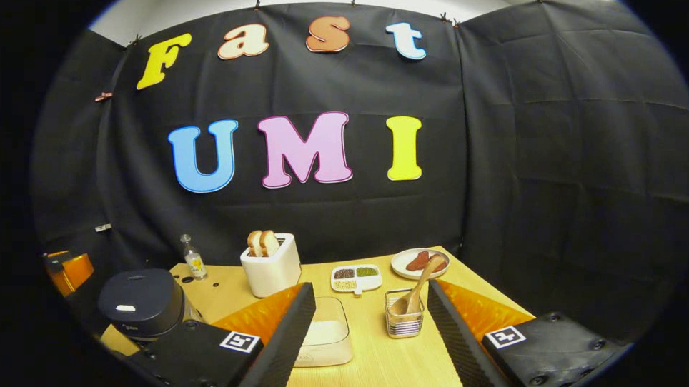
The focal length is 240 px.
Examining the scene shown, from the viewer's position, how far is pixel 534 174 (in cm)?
74.0

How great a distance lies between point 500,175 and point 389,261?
0.707 meters

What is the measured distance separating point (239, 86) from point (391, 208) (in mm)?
866

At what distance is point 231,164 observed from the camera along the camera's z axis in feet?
2.626

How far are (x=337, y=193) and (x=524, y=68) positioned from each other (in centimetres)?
116.2

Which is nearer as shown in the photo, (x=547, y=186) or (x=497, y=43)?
(x=547, y=186)

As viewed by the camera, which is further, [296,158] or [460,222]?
[460,222]

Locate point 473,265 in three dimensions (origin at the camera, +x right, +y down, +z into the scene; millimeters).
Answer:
(665, 442, 1009)

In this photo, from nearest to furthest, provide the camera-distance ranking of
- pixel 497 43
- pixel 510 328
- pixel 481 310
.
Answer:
pixel 510 328
pixel 481 310
pixel 497 43

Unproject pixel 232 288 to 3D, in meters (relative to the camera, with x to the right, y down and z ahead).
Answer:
(-0.378, 0.359, 0.630)

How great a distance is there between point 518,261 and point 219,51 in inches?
68.26

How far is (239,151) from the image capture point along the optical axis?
2.620 ft

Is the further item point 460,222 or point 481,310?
point 460,222

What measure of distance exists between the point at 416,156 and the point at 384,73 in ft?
1.545

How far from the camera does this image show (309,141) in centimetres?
84.2

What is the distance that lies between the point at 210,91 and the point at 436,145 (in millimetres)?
1059

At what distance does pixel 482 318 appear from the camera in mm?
77

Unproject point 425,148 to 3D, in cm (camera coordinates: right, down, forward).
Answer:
(37.0, -23.6, 98.1)

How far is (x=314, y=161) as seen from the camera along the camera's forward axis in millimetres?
863

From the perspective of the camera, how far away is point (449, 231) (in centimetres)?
105.0

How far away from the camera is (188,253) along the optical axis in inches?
25.10

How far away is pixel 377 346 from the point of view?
37.0cm

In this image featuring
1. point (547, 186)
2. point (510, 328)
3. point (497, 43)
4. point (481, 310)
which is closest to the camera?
point (510, 328)
